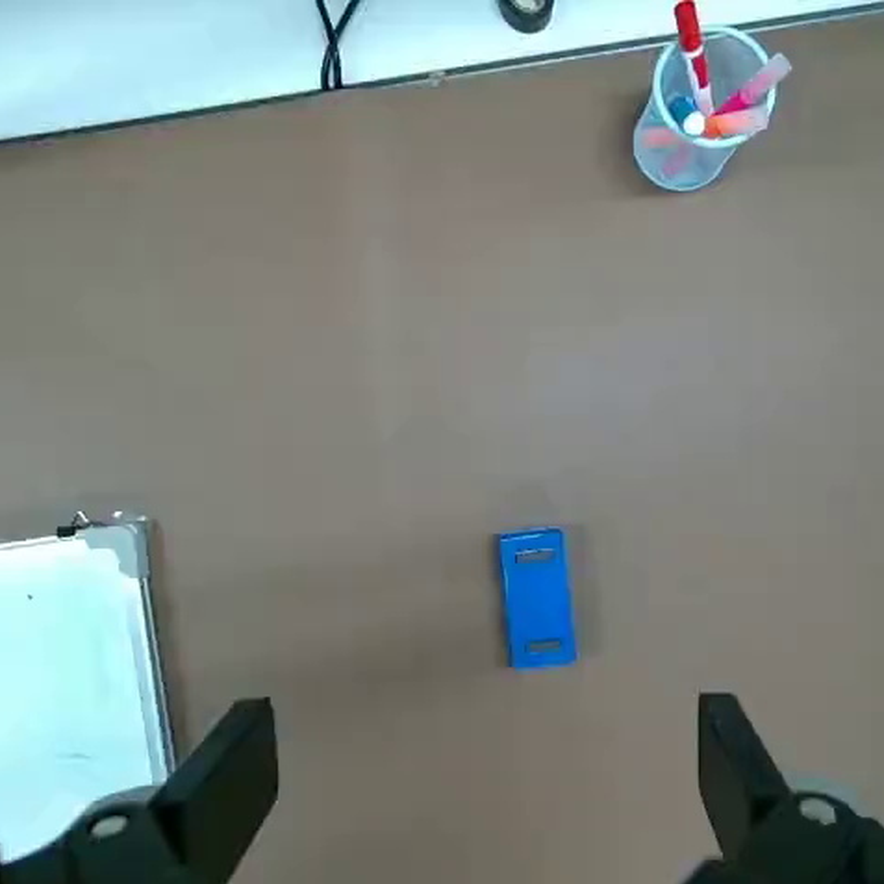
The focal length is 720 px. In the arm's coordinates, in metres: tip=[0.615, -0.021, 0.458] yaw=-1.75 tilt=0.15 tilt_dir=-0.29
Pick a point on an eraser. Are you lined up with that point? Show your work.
Eraser: at (536, 601)
Spot straight below the gripper: (515, 531)
Gap right in the picture: about 0.016 m
Gap up in the picture: about -0.056 m
Picture right, in the arm's axes = (cos(yaw), sin(yaw)) = (cos(-1.75), sin(-1.75)) = (-0.178, -0.984)
Picture up, in the arm's axes = (-sin(yaw), cos(yaw)) = (0.984, -0.178)
Move = gap right * picture right + gap up * picture up = 0.016 * (-0.178, -0.984) + (-0.056) * (0.984, -0.178) = (-0.058, -0.006) m
Goal = tip + move = (0.615, -0.021) + (-0.058, -0.006) = (0.557, -0.027) m
Distance to move = sqrt((-0.058)^2 + (-0.006)^2) = 0.058 m
Lined up (within 0.02 m)? 0.058 >= 0.02, so no
